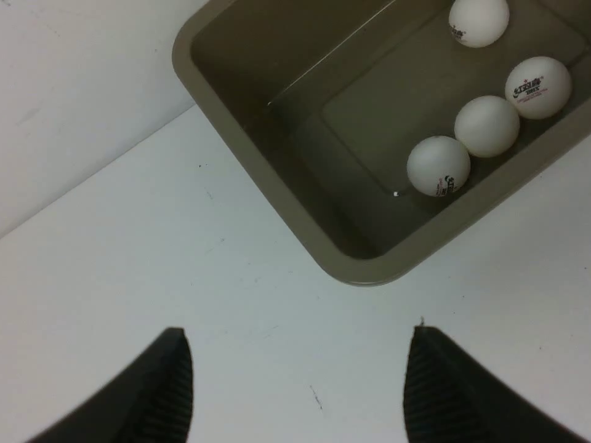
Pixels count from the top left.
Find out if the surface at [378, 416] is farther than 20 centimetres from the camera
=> Yes
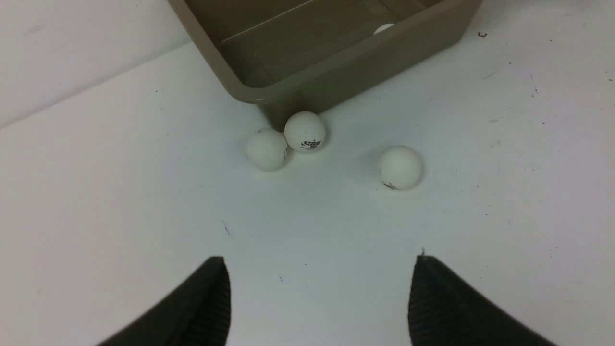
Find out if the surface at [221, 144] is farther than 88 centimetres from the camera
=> No
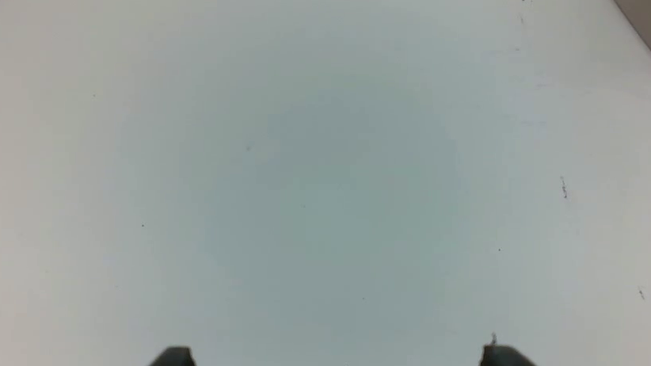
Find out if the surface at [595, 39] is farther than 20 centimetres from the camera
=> Yes
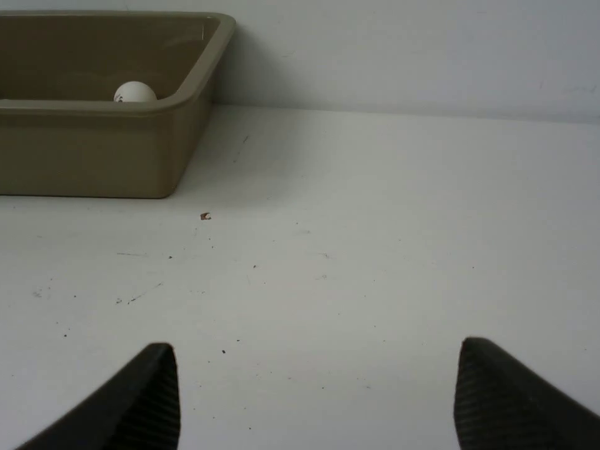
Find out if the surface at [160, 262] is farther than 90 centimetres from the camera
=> No
